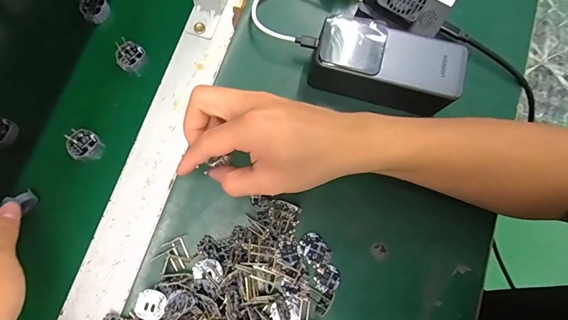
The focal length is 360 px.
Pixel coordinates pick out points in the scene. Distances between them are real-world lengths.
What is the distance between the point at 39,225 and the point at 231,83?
0.744ft

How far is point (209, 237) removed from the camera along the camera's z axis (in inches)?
12.78

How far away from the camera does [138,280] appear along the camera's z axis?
0.31 m

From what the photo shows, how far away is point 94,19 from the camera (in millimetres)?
356

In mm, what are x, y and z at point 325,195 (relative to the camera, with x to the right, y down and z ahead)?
(37, 32, 337)

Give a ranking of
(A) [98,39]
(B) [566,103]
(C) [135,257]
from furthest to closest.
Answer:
(B) [566,103] → (A) [98,39] → (C) [135,257]

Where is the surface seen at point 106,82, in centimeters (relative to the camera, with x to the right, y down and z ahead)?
(-18.3, -8.0, 35.6)

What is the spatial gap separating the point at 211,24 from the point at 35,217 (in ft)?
0.83

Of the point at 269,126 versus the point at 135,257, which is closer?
the point at 269,126

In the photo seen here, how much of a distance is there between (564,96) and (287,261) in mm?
859

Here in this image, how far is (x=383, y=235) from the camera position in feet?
1.11

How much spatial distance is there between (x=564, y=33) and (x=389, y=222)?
857 mm

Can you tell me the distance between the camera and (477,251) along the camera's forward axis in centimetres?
34.3

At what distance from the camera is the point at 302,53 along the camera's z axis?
35.7cm

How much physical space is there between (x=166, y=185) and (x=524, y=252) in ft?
2.10

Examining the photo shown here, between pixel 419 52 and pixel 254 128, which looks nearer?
pixel 254 128

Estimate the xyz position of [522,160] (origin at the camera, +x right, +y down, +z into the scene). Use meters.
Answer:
(0.175, 0.000, 0.280)

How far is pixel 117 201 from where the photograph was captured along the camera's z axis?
32.3cm

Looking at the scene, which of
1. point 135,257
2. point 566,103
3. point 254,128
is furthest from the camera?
point 566,103

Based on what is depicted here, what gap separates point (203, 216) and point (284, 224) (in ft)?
0.25

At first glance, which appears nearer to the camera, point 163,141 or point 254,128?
point 254,128

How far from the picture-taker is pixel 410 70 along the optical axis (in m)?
0.32

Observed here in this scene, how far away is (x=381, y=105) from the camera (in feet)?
1.18
